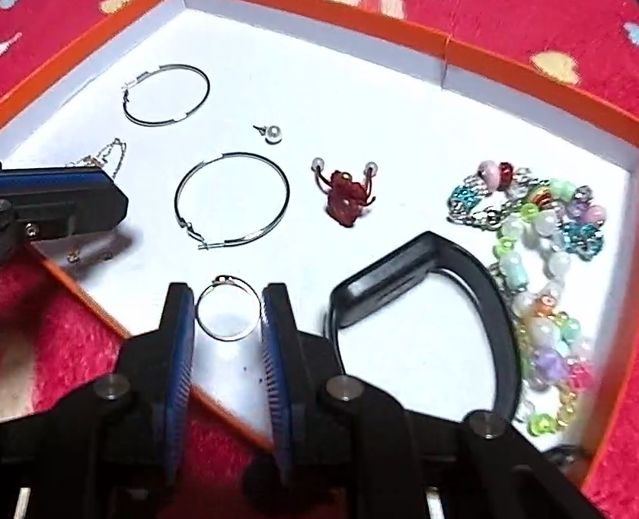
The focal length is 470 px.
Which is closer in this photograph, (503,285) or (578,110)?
(503,285)

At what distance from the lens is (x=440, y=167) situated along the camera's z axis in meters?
0.20

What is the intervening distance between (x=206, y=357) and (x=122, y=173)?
0.10 meters

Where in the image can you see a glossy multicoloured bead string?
[546,263]

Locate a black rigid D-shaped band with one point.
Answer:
[443, 301]

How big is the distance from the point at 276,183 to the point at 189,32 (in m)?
0.14

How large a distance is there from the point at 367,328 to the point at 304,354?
0.07 m

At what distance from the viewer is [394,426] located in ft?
0.25

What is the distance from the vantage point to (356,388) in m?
0.09

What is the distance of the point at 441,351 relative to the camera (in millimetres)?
159

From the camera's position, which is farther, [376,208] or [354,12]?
[354,12]

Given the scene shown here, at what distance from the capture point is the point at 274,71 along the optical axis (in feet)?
0.78

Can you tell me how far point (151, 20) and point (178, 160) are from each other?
0.403 feet

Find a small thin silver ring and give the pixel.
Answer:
[228, 309]

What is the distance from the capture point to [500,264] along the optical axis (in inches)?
6.64

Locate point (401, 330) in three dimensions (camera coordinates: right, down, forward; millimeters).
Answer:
(29, 25, 163)

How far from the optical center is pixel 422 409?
0.15 m

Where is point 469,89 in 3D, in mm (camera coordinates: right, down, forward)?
(78, -81, 216)

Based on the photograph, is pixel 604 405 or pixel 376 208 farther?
pixel 376 208

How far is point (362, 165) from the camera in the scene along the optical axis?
20.0 centimetres
